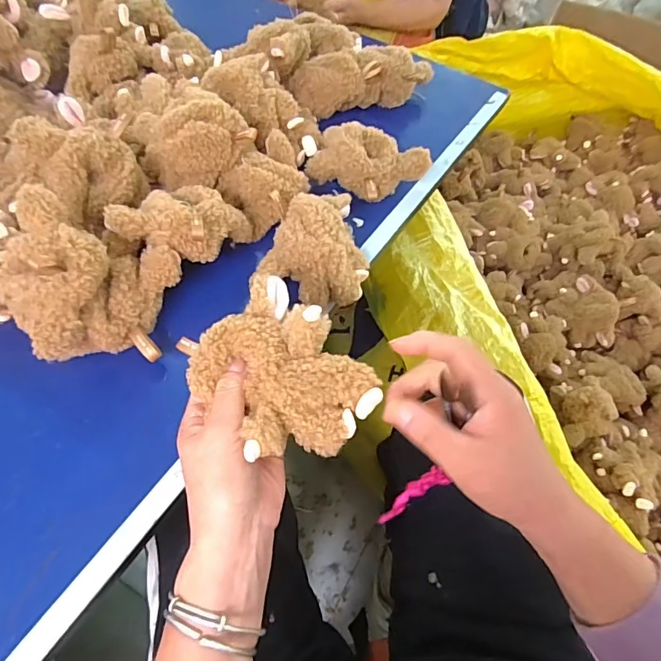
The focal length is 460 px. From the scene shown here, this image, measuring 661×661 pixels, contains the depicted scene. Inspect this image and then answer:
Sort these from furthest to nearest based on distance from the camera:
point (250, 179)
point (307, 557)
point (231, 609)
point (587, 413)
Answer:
point (307, 557) > point (587, 413) > point (250, 179) > point (231, 609)

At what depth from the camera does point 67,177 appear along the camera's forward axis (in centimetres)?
41.2

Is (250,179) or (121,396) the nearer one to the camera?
(121,396)

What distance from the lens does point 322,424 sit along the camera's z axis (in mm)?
303

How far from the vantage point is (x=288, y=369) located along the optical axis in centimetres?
31.7

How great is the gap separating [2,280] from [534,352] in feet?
2.558

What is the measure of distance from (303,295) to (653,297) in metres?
0.753

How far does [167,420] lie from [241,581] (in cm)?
15.1

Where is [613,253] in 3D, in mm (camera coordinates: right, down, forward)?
(564, -154, 916)

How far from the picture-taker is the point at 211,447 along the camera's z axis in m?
0.297

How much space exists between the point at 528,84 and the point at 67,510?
4.048 feet

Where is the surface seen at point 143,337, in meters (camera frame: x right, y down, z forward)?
(-0.165, 0.006, 0.405)

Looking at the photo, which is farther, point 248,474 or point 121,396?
point 121,396

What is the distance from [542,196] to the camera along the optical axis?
3.566ft

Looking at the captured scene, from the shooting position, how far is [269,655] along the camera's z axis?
0.396m

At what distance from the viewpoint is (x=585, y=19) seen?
134.9cm

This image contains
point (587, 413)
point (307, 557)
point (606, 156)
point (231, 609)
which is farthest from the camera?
point (606, 156)

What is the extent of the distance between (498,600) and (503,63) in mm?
1083

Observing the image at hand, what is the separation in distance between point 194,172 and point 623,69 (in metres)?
0.994

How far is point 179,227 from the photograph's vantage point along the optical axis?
15.83 inches

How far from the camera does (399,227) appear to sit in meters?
0.527

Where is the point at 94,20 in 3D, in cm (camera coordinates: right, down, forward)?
(-28.5, -37.5, 55.7)

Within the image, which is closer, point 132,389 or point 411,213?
point 132,389
